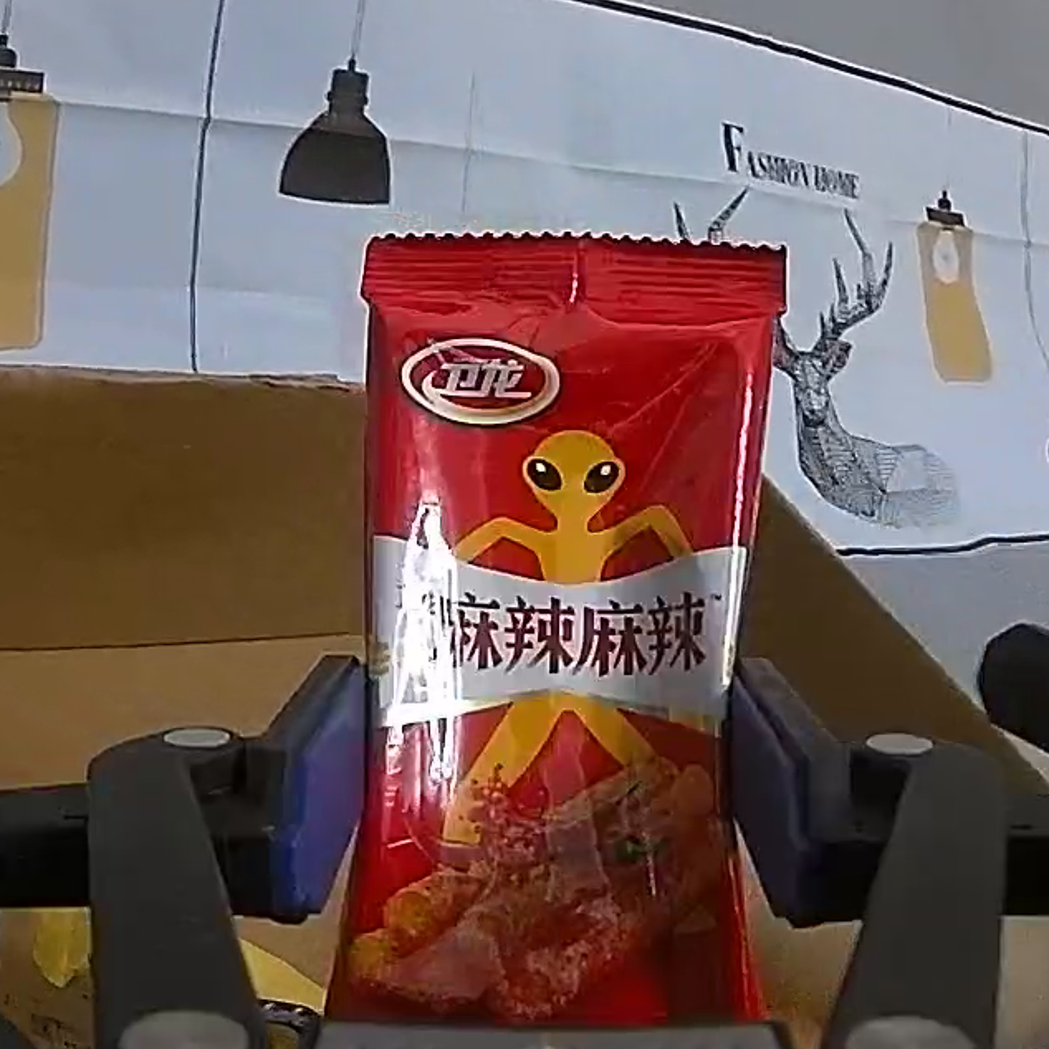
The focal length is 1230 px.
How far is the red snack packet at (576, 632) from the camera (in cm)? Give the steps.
True size ≈ 4.5 cm
Edge pixels: (367, 624), (737, 639)
Size in the image = √((737 − 367)² + (639 − 624)²) = 370 px
Depth = focal length × true size ÷ size in the image = 1230 × 4.5 ÷ 370 = 15.0 cm
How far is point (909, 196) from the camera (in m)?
0.803
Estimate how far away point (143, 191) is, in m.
0.522
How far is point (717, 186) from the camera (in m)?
0.703
